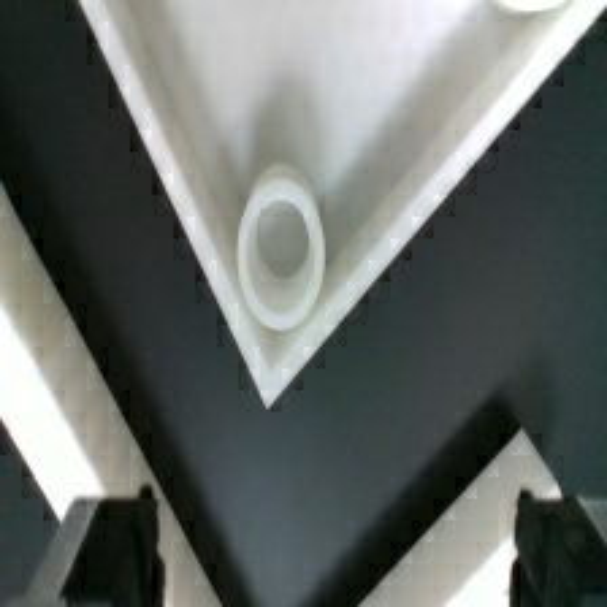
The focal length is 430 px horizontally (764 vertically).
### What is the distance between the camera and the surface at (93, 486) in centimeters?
Roughly 17.1 centimetres.

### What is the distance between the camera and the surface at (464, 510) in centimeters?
Roughly 19.7 centimetres.

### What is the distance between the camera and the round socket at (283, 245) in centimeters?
Roughly 18.1 centimetres.

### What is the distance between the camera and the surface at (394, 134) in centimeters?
Roughly 17.7 centimetres.

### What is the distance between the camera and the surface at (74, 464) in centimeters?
Roughly 17.0 centimetres.

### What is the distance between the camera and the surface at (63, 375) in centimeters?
Roughly 17.2 centimetres.

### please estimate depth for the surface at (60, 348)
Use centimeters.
Its depth is about 17.5 centimetres.

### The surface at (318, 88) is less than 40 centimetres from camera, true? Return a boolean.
true

